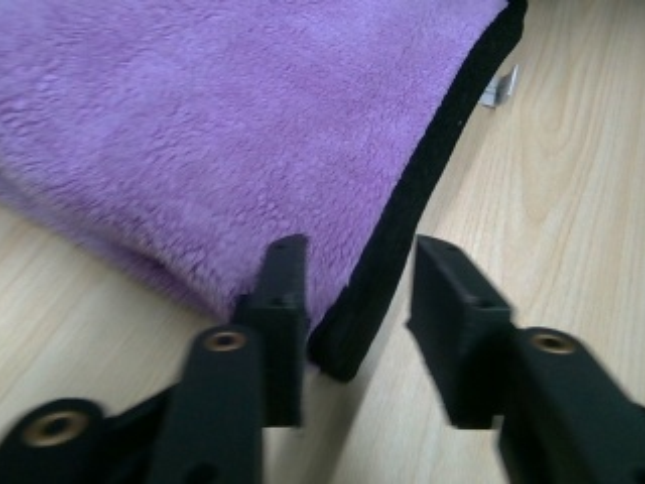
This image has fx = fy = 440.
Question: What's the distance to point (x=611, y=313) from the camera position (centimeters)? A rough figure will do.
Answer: Approx. 15 cm.

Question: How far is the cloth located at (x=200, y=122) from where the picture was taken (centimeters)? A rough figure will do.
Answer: Approx. 14 cm.

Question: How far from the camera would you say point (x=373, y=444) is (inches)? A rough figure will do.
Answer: Approx. 5 in.

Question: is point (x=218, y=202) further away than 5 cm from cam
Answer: Yes.

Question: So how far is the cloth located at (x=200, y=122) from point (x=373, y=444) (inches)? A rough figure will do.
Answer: Approx. 4 in.

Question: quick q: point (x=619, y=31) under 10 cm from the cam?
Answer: No.

